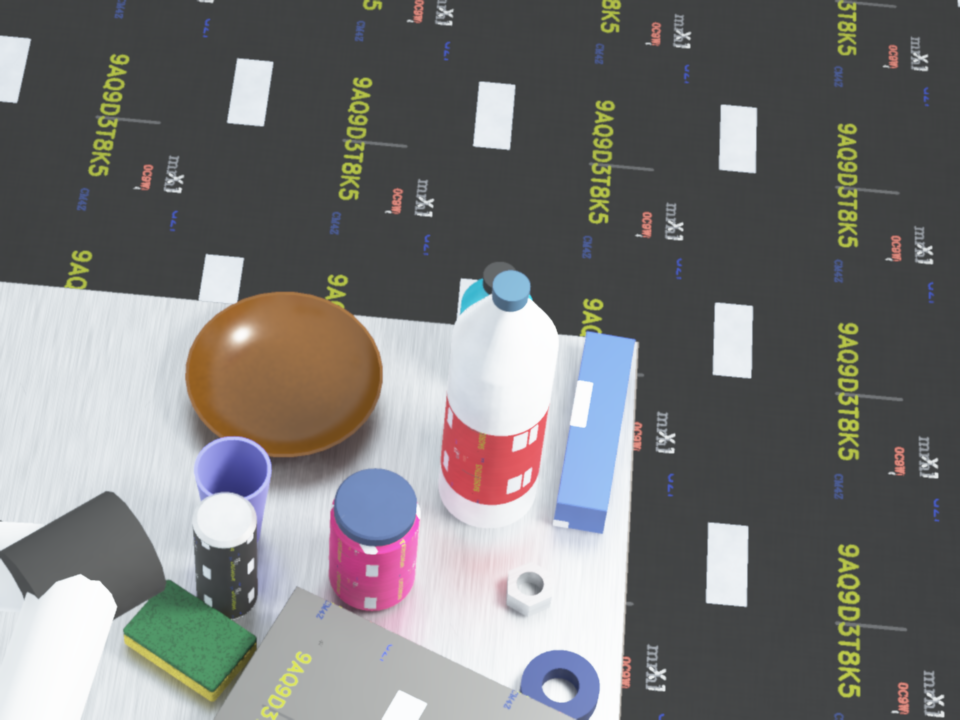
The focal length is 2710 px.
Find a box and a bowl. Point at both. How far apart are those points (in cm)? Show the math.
Box: pixel (594, 433), depth ~ 241.5 cm
Bowl: pixel (284, 373), depth ~ 247.5 cm
Difference in the image plane ~ 28.6 cm
Depth difference = 247.5 - 241.5 = 6.0 cm
Distance = sqrt(difference in the image plane**2 + depth difference**2) = sqrt(28.6**2 + 6.0**2) = 29.2 cm
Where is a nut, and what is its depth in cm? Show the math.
Position in the image: (533, 577)
Edge pixels: (528, 616), (530, 562)
Size in pixels = sqrt((530 - 528)**2 + (616 - 562)**2) = 54 px
Physical size ~ 4.8 cm
Depth = focal length * physical size / size in pixels = 2710 * 4.8 / 54 = 240.9 cm
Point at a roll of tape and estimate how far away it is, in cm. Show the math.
Position in the image: (568, 671)
Edge pixels: (528, 663), (598, 697)
Size in pixels = sqrt((598 - 528)**2 + (697 - 663)**2) = 78 px
Physical size ~ 6.6 cm
Depth = focal length * physical size / size in pixels = 2710 * 6.6 / 78 = 229.3 cm
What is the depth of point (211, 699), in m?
2.286
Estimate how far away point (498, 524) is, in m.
2.398
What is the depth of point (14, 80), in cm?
375.8
